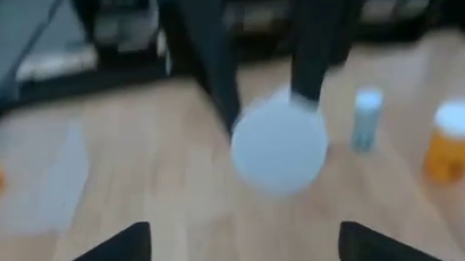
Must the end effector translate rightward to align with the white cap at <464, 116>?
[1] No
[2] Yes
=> [2] Yes
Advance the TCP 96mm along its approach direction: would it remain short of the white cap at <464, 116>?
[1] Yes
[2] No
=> [1] Yes
